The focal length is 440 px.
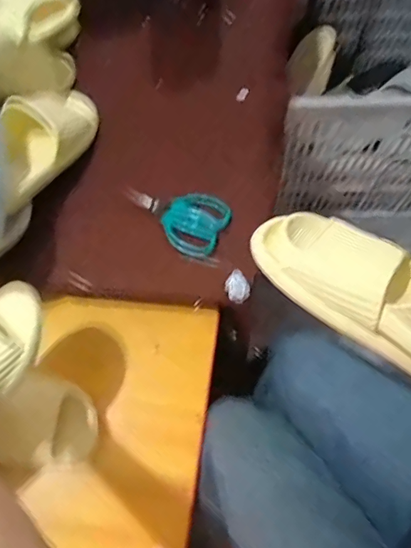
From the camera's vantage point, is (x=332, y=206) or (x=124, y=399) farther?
(x=332, y=206)

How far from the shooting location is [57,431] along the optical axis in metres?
0.522

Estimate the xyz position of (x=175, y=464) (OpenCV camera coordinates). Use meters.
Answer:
(-0.038, 0.242, 0.544)

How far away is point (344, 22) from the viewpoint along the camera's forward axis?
4.010ft

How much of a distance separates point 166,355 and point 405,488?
0.316 m

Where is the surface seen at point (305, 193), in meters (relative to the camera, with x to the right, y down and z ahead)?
(0.262, -0.210, 1.179)

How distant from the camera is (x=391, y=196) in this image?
3.915ft

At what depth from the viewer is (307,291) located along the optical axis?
1.254 feet

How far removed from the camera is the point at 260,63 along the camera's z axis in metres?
1.032

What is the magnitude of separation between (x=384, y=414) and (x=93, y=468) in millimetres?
352

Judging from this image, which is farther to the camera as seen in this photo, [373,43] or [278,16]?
[373,43]

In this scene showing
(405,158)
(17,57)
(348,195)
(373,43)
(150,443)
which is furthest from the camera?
(373,43)

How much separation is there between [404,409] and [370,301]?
0.205m

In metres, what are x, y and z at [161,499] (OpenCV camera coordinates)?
(-0.054, 0.280, 0.529)

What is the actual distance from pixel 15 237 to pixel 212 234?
0.854ft

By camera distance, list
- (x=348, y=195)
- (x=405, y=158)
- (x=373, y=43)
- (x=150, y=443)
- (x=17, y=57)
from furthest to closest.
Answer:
(x=373, y=43), (x=348, y=195), (x=405, y=158), (x=17, y=57), (x=150, y=443)

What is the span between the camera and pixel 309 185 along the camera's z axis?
1.151m

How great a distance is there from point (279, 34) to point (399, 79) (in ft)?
1.139

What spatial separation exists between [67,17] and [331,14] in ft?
2.513

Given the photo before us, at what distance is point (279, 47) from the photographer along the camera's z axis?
3.479 feet

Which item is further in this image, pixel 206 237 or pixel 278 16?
pixel 278 16

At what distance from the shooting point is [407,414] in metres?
0.494

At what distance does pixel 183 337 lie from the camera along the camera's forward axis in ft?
1.982
